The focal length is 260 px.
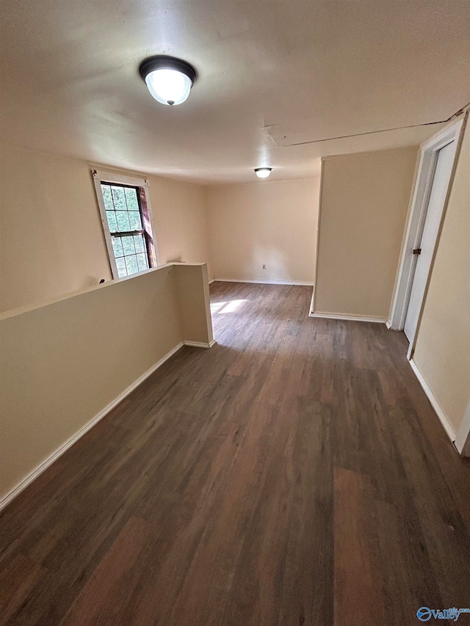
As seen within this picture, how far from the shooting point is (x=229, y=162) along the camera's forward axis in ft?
10.8

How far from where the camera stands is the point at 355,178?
10.7 feet

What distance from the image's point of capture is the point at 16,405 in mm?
1549

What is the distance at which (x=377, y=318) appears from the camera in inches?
146

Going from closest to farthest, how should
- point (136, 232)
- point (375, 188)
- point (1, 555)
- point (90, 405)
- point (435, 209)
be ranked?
point (1, 555), point (90, 405), point (435, 209), point (375, 188), point (136, 232)

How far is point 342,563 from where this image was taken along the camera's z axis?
1.19 meters

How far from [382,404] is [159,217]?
413cm

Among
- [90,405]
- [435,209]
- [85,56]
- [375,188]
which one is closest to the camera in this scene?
[85,56]

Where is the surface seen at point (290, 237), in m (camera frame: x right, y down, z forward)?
(1.22, -1.66, 5.62)

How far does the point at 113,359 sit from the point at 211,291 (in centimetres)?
350

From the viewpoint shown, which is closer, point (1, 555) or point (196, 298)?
point (1, 555)

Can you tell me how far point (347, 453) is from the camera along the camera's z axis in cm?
173

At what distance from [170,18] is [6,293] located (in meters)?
2.52

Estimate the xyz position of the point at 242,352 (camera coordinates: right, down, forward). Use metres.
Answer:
(0.09, 0.47, 3.06)

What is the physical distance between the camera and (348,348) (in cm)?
305

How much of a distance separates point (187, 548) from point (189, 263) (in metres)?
2.43

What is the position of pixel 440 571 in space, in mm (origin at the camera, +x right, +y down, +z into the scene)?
(927, 1163, 1151)

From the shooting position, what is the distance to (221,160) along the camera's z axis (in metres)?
3.12

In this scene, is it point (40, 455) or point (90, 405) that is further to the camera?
point (90, 405)

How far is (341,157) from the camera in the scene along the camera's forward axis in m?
3.21

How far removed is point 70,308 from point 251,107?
5.97ft

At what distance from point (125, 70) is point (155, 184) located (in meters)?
3.35

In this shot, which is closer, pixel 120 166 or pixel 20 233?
pixel 20 233
